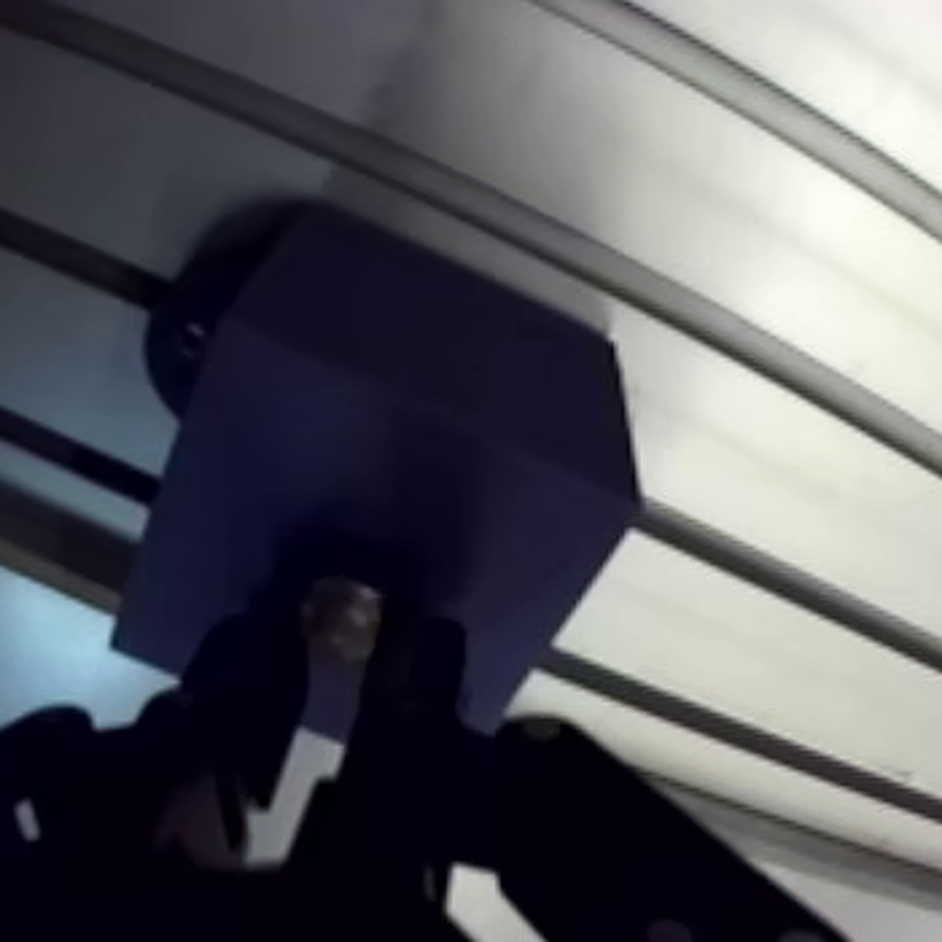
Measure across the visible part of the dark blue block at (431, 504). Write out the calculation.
Real span ≈ 7.4 cm
Edge pixels: (187, 418), (600, 564)
Apparent span = √((600 - 187)² + (564 - 418)²) = 438 px
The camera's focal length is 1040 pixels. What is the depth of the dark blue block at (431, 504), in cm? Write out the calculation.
Distance = focal length · real span / apparent span = 1040 · 7.4 / 438 = 17.6 cm
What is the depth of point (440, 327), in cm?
19.0
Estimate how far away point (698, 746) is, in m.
0.29
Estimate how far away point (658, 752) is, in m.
0.30
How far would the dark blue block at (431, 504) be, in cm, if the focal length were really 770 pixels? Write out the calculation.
Distance = focal length · real span / apparent span = 770 · 7.4 / 438 = 13.0 cm
